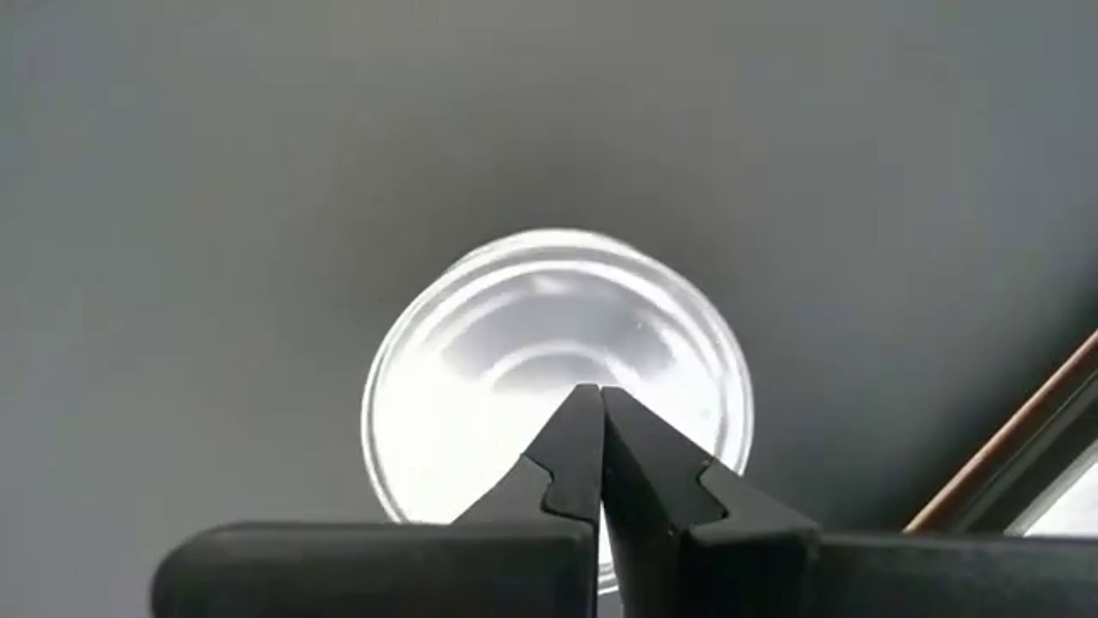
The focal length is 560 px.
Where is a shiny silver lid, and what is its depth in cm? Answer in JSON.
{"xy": [555, 311], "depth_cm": 14.1}
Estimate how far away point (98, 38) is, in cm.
13.1
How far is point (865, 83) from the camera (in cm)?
13.8
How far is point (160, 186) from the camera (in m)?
0.14
